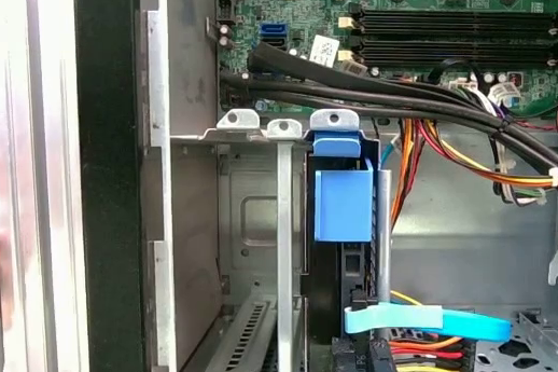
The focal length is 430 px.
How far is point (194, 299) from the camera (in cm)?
23.8
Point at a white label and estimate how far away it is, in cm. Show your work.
Location: (324, 50)
Endpoints: (321, 64), (327, 37)
Size in the image = sqrt((327 - 321)**2 + (64 - 37)**2) = 28 px
True size ~ 1.3 cm
Distance = focal length * true size / size in the image = 430 * 1.3 / 28 = 20.0 cm
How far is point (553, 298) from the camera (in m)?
0.32
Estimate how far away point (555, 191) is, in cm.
31.2
